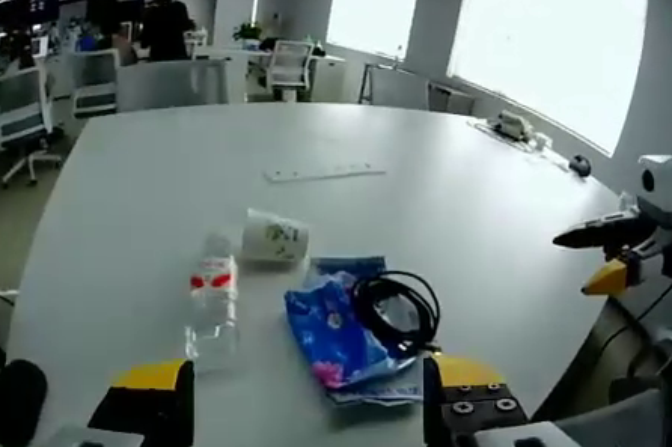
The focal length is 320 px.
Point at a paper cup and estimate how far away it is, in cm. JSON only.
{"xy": [277, 240], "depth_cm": 39.2}
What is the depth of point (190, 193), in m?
0.532
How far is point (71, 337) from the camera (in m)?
0.259
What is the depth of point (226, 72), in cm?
108.4
